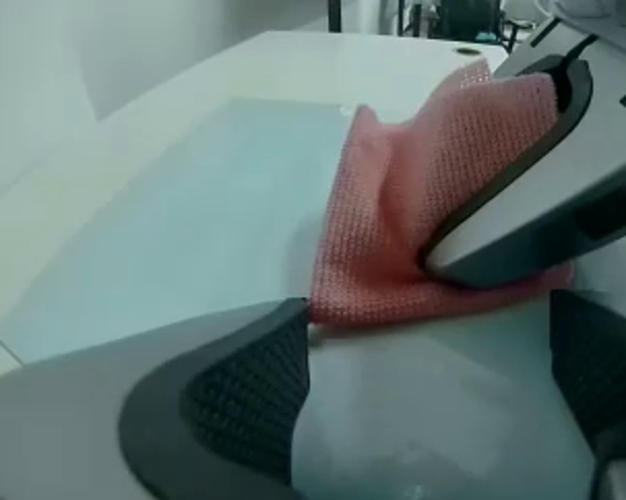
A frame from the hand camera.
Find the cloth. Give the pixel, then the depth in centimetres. (x=408, y=209), 11.9 cm
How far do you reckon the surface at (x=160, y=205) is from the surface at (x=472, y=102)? 16.4 cm
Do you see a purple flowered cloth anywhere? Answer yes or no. no
